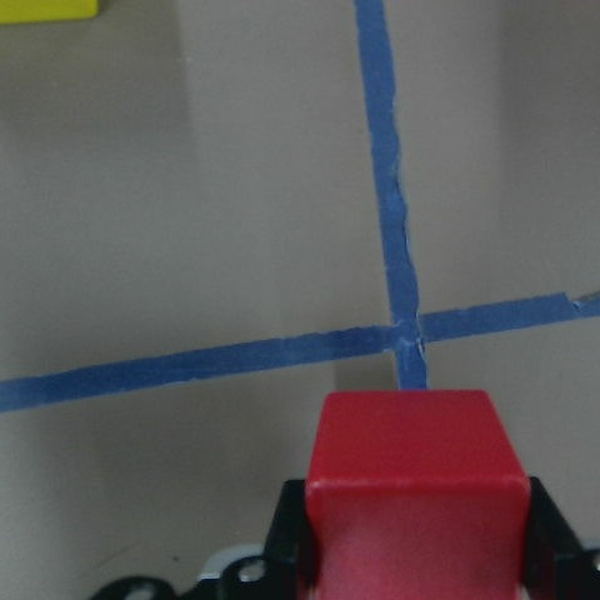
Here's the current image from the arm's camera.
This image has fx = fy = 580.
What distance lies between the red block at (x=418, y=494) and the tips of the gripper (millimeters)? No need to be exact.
27
